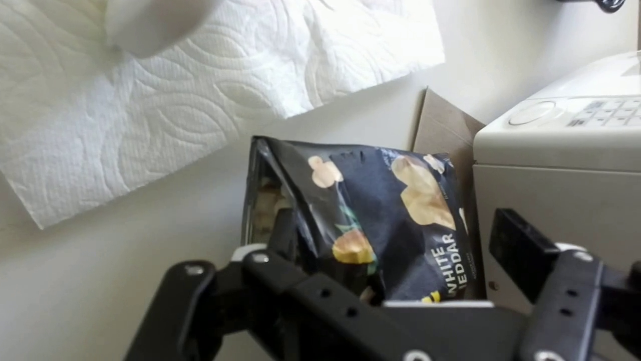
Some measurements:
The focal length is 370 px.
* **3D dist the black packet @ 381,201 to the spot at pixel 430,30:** 16.2 cm.
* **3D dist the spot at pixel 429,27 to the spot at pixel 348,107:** 9.5 cm.
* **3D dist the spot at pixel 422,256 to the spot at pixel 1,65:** 18.8 cm.
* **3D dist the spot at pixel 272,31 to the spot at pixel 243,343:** 17.0 cm.
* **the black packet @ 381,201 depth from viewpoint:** 18.2 cm.
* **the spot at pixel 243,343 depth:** 20.9 cm.
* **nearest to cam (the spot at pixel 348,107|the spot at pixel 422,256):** The spot at pixel 422,256.
